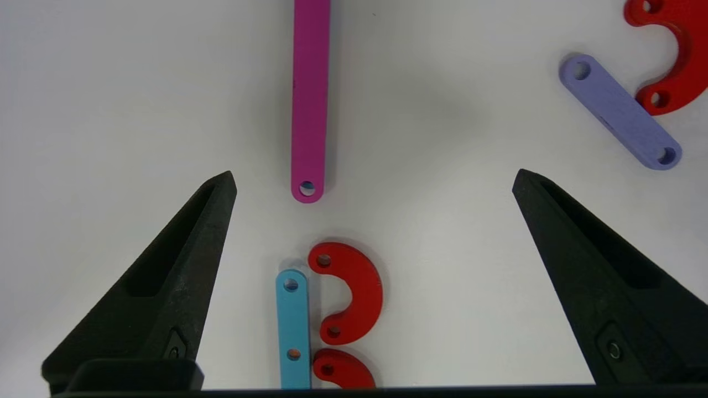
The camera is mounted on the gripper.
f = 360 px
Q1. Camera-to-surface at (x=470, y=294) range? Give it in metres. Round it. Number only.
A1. 0.23

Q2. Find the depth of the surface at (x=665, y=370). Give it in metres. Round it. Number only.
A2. 0.06

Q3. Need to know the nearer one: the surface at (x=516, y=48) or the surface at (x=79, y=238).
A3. surface at (x=516, y=48)

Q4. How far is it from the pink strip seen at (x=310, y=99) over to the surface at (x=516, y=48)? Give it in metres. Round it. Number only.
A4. 0.12

